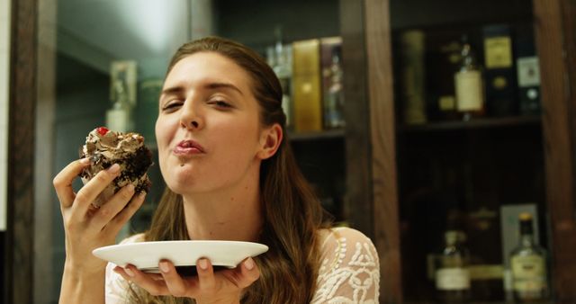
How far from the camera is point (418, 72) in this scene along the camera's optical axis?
79.4 inches

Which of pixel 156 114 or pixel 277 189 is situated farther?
pixel 156 114

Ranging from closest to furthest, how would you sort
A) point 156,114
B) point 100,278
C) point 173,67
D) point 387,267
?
point 100,278
point 173,67
point 387,267
point 156,114

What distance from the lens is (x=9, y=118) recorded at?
2.16 metres

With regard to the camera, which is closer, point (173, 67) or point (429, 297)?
point (173, 67)

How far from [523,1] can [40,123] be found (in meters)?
1.44

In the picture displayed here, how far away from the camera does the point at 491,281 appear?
1.93m

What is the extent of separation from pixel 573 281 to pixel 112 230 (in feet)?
3.76

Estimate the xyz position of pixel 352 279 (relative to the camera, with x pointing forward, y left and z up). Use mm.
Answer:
(1362, -122, -241)

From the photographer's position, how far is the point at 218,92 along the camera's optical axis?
1.41 m

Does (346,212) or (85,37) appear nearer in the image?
(346,212)

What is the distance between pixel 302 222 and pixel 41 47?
1137mm

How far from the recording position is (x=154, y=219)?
1609mm

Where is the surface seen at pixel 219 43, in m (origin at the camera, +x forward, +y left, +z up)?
(1.53, 0.15, 0.23)

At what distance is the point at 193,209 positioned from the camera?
56.7 inches

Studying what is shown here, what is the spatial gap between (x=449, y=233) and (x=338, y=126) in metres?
0.43

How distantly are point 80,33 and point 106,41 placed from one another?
87 mm

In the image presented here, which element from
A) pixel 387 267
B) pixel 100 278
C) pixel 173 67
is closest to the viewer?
pixel 100 278

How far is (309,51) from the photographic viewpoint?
7.02ft

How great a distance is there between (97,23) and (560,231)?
60.3 inches

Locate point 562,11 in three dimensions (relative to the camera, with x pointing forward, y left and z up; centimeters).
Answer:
(182, -69, 36)

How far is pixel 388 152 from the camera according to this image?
6.28 ft

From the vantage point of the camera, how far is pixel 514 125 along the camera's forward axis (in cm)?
192
